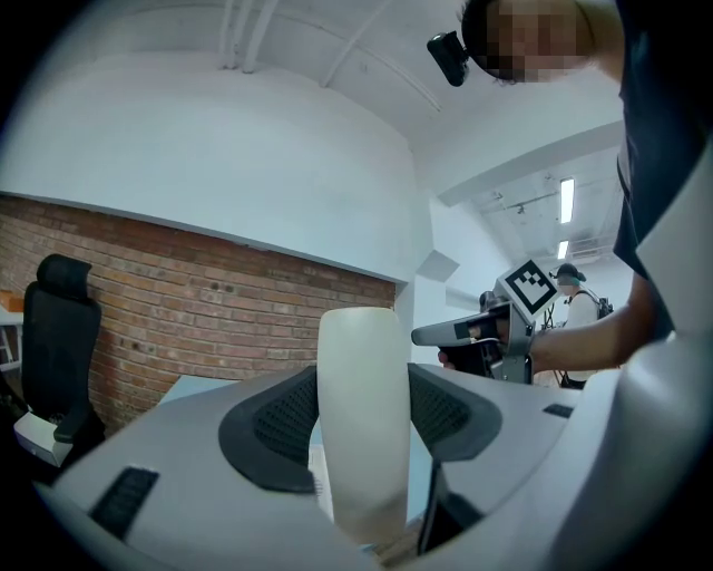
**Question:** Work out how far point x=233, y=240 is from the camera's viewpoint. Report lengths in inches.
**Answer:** 26.4

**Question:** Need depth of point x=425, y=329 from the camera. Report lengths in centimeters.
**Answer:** 20.7

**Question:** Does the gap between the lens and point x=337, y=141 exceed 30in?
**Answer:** Yes

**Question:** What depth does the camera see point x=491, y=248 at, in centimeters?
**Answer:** 265.8

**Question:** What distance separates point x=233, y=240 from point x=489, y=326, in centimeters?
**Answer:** 93.3

